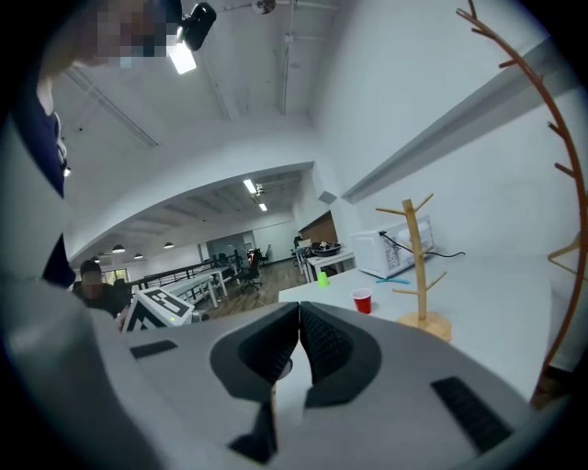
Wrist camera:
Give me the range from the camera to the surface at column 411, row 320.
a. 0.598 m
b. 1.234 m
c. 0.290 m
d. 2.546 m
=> c.
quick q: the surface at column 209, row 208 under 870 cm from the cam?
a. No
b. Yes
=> b.
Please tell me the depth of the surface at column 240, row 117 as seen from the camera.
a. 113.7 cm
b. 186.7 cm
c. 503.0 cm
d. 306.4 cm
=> b.
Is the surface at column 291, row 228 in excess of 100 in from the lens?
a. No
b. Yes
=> b.
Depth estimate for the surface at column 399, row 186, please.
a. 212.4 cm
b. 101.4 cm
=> b.
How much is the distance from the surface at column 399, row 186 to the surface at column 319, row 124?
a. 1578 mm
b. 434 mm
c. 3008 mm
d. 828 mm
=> a.
